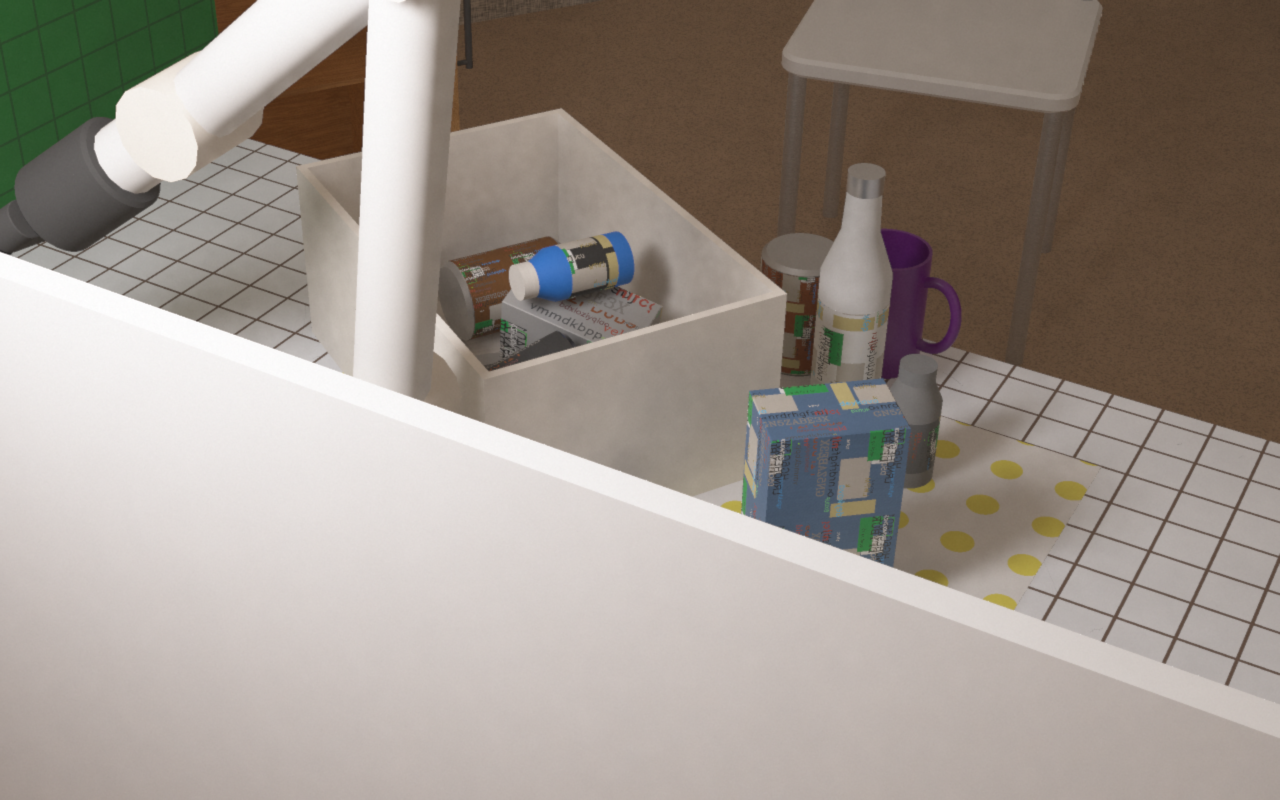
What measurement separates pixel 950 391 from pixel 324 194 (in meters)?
0.574

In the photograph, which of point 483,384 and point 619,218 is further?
point 619,218

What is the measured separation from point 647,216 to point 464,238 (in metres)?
0.211

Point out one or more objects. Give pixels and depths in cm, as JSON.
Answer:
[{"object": "bottle", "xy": [919, 415], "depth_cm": 141.6}]

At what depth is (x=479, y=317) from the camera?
1587mm

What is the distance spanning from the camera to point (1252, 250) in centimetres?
311.0

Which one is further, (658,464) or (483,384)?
(658,464)

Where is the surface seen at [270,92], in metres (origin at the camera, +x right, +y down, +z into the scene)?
(-0.245, -0.204, 1.177)

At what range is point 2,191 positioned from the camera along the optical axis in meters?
1.721

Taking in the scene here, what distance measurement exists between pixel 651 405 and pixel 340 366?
35.4cm

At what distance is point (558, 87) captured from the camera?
3.618 m

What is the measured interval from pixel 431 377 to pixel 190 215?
27.30 inches

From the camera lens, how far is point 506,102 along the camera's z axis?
3.554 m

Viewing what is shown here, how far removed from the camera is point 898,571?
80.5 centimetres

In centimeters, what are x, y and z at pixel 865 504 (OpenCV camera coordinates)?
(16.2, 7.5, 127.3)

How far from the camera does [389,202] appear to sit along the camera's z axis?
1.115 metres

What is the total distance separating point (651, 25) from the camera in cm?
389.9

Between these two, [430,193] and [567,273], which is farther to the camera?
[567,273]
